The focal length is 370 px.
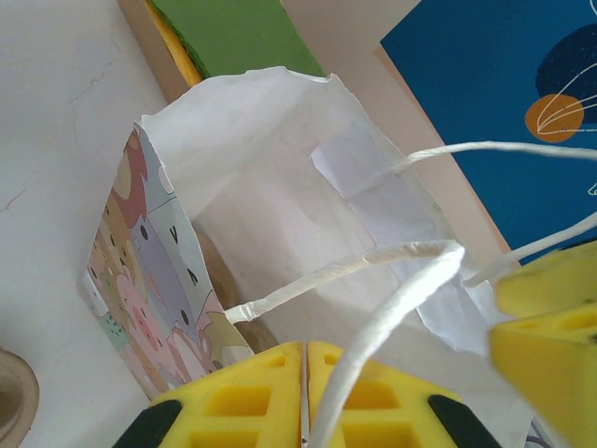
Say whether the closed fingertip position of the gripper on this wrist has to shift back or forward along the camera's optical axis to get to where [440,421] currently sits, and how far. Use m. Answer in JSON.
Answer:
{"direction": "back", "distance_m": 0.037}

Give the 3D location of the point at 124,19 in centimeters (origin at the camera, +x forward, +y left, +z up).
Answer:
(45.4, 21.8, 25.6)

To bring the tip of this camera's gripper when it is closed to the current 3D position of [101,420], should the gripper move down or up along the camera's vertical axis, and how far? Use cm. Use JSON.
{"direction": "down", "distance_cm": 12.6}

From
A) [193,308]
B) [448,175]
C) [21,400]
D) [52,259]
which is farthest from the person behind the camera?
[448,175]

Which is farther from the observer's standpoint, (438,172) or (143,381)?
(438,172)

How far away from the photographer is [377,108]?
597 millimetres

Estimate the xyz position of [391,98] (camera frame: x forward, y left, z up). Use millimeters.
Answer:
(576, -145, 197)

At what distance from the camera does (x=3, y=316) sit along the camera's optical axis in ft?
0.935

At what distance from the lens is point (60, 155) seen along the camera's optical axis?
1.158ft

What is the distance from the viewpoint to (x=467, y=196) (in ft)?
1.841

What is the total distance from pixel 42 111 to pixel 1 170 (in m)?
0.075

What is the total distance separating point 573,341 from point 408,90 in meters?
0.524

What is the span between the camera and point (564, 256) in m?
0.160

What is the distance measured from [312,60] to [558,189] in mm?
383

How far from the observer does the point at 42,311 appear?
0.301 m

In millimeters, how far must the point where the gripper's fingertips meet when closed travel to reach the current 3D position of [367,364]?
21

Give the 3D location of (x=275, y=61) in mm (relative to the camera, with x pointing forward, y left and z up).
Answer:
(500, 32, 222)

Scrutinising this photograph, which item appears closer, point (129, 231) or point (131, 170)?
point (131, 170)

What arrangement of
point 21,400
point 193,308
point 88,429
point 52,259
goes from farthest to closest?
point 52,259 > point 88,429 > point 21,400 > point 193,308

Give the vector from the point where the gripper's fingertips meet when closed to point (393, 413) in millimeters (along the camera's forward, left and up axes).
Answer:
(-35, -14, 4)

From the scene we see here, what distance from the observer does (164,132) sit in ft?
0.528

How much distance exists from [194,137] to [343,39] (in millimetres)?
488

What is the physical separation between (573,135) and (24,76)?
621mm

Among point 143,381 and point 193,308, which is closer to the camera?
point 193,308

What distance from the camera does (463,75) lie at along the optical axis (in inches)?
19.71

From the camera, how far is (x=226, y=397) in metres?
0.070

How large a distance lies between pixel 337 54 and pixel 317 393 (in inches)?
24.49
